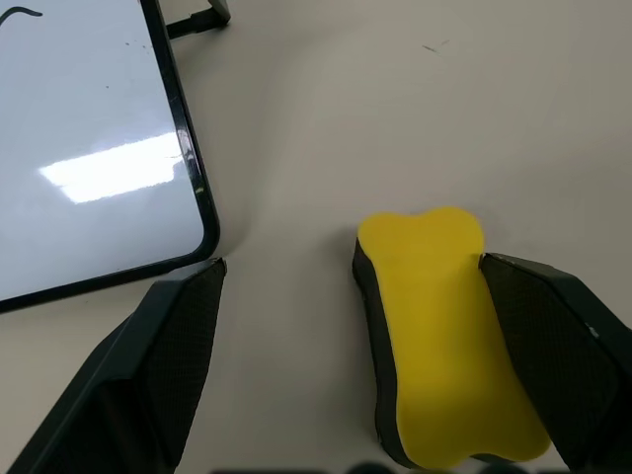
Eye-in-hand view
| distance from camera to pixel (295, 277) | 13 centimetres |
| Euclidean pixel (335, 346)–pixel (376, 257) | 3 centimetres |
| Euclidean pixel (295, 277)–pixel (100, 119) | 8 centimetres |
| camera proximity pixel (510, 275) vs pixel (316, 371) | pixel (510, 275) |
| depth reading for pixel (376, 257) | 11 centimetres |
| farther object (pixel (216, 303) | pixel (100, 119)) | pixel (100, 119) |
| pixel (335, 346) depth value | 11 centimetres |
